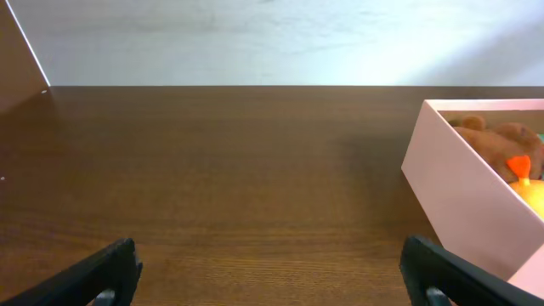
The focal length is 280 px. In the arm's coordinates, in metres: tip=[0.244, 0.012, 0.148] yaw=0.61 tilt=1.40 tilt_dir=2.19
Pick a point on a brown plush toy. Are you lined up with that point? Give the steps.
Brown plush toy: at (505, 141)
Going straight down, the gripper lands: below the picture
Gap right in the picture ≈ 0.235 m
Gap up in the picture ≈ 0.177 m
Picture right, in the arm's axes = (cos(yaw), sin(yaw)) = (cos(0.61), sin(0.61)) = (0.820, 0.573)
Picture up, in the arm's axes = (-sin(yaw), cos(yaw)) = (-0.573, 0.820)
Move = gap right * picture right + gap up * picture up = 0.235 * (0.820, 0.573) + 0.177 * (-0.573, 0.820) = (0.091, 0.280) m
New position = tip + move = (0.244, 0.012) + (0.091, 0.280) = (0.335, 0.292) m
Length of the move = sqrt(0.091^2 + 0.280^2) = 0.294 m
Lined up (within 0.02 m)? 0.294 >= 0.02, so no
